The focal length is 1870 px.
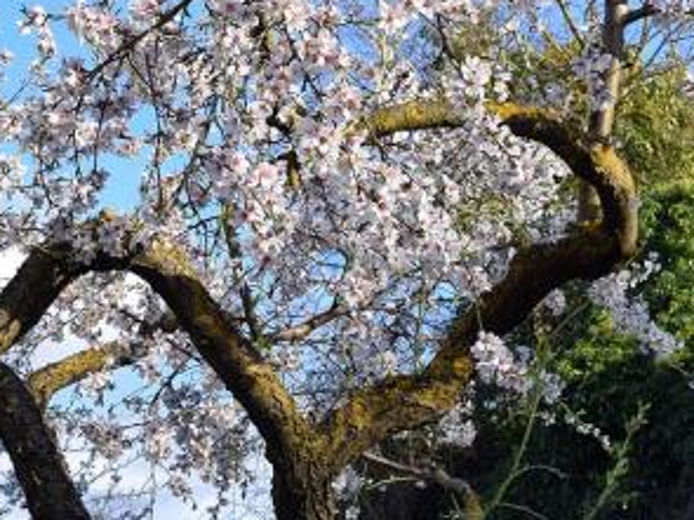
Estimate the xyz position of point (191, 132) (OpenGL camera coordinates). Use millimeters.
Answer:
(-585, 478, -7042)

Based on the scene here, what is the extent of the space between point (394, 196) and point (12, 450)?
191 centimetres

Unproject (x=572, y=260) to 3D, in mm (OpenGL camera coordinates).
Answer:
(901, -3, -7661)

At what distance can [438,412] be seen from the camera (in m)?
7.76

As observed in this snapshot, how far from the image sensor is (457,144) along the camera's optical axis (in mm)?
8301

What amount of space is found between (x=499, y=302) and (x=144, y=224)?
1.56 m

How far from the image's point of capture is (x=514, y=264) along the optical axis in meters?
7.81

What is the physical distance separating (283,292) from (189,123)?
2348 mm

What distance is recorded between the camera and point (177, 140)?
7067 mm

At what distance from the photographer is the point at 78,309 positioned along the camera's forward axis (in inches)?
368

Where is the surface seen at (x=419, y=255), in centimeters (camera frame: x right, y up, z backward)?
(29, 2, -764)

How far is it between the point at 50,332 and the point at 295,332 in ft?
4.91

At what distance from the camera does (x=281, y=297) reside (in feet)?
30.7

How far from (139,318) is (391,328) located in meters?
1.28

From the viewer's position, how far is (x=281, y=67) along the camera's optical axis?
254 inches

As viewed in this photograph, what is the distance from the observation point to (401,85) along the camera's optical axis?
7.68m

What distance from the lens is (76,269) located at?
7.34 meters

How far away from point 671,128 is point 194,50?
11834 mm

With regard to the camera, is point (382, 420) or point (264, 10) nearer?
point (264, 10)
